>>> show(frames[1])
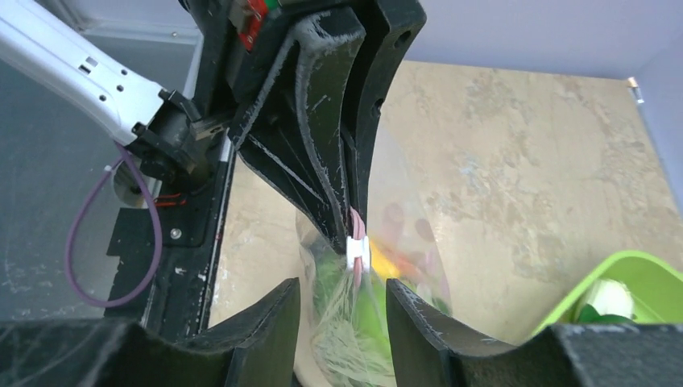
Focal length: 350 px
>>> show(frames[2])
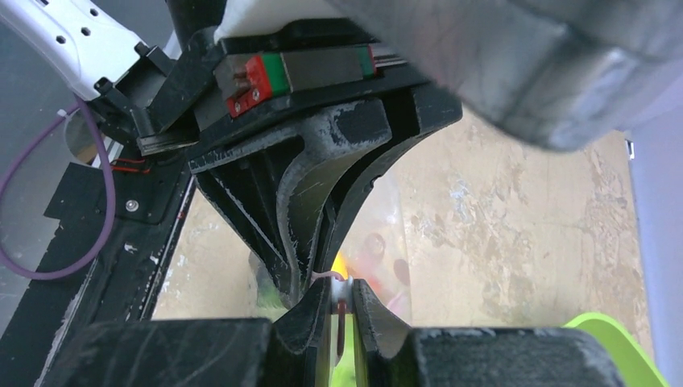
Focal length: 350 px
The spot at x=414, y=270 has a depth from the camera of 473 millimeters.
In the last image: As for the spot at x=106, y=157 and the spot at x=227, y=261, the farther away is the spot at x=227, y=261.
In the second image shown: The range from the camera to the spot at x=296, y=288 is 152 millimeters.
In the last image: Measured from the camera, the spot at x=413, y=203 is 504 millimeters away.
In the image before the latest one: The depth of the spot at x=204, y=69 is 137 millimeters.
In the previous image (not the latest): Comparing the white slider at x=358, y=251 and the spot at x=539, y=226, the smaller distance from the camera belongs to the white slider at x=358, y=251.
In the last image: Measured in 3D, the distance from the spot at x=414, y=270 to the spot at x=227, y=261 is 241 millimeters.
